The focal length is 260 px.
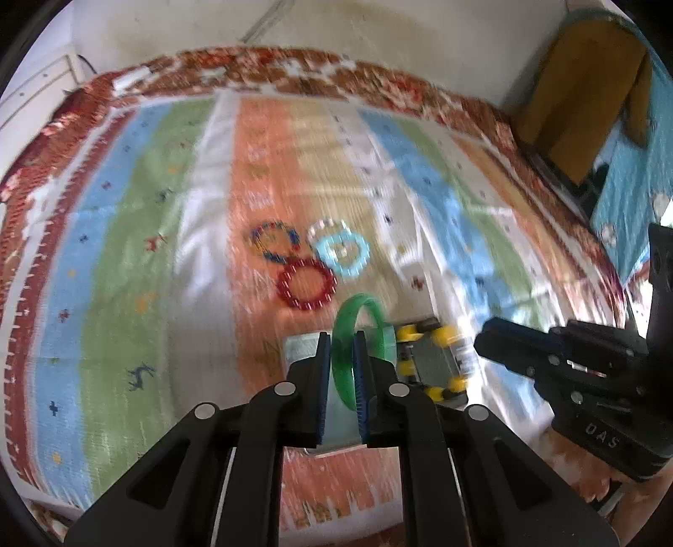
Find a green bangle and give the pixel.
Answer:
[362, 312]

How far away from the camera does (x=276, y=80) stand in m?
0.601

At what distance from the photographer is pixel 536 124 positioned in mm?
745

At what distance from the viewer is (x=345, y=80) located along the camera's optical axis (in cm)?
70.0

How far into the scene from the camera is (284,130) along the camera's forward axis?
0.457 m

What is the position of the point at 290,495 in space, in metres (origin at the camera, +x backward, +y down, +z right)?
(-0.162, 0.189, -0.044)

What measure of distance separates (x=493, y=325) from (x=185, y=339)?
0.836ft

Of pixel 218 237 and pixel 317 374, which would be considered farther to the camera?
pixel 218 237

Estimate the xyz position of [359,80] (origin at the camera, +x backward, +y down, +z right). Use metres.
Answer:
(-0.715, -0.696, 0.063)

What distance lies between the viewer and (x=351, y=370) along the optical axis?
0.381 ft

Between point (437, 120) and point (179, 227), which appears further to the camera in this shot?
point (437, 120)

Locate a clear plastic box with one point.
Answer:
(301, 349)

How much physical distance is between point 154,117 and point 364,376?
0.677 m

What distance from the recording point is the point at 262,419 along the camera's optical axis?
0.064 m

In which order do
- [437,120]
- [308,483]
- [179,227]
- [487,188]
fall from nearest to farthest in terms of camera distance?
[308,483] < [179,227] < [487,188] < [437,120]

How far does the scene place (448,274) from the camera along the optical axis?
14.07 inches

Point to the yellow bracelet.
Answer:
(446, 337)

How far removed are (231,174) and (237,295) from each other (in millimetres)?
213

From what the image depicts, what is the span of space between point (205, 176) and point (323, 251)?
22.4 cm

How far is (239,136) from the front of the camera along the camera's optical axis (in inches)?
16.26
